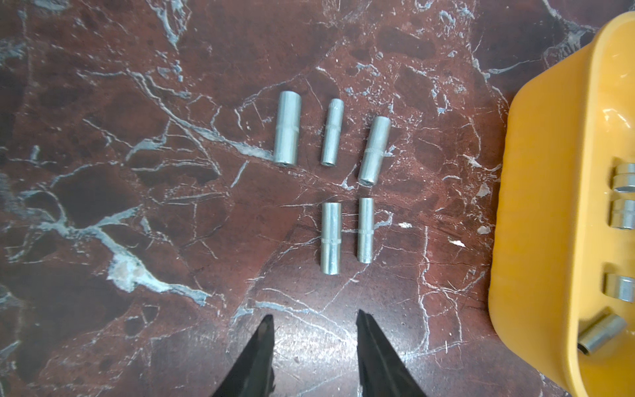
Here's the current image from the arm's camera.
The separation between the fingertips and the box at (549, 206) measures 16.7 centimeters.
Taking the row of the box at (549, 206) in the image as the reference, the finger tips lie below it.
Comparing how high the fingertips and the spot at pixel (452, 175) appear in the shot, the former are lower.
